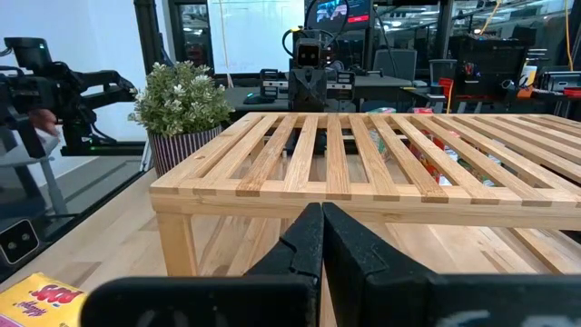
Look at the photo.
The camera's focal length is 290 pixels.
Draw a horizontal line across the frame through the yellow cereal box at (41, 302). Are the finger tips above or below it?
above
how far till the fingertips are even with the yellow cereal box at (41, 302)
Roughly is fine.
about 2 cm
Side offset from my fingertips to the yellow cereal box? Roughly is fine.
14 cm left
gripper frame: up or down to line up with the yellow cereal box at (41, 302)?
down
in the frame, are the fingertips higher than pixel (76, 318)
yes
